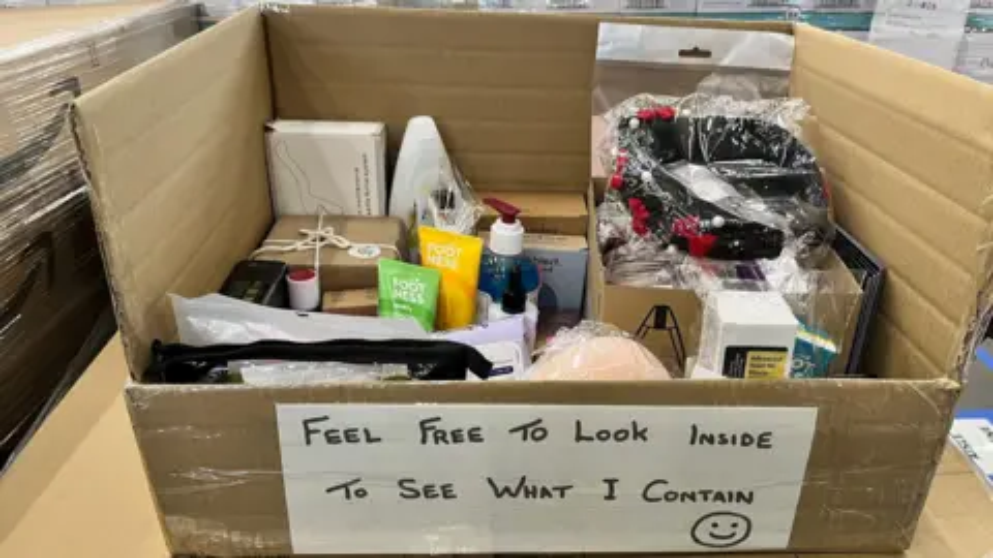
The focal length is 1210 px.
the small white box near column 327, row 168 / the clear plastic bag near column 276, row 323 distance ... 288 mm.
the toiletry bottle near column 505, row 259 / the cardboard box near column 334, row 257 distance ... 161 mm.
point column 708, row 242 / point column 303, row 153 distance ... 411 mm.
point column 375, row 67 / point column 625, row 360 distance ... 452 mm.
distance from camera to the cardboard box near column 334, row 257 ... 1131 mm.
the toiletry bottle near column 505, row 259 range from camera ... 1144 mm.
the clear plastic bag near column 276, row 323 depth ... 951 mm.
